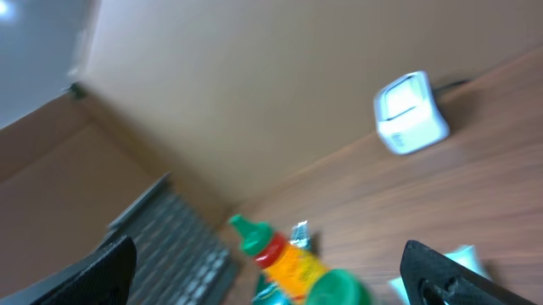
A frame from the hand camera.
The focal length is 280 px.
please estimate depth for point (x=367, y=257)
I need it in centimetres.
37.5cm
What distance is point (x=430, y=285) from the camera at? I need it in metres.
0.079m
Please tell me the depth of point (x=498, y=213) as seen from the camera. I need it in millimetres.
285mm
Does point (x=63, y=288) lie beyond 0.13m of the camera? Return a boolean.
false
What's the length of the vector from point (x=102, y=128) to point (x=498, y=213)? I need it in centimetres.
115.3cm
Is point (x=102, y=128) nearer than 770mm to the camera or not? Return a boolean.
false
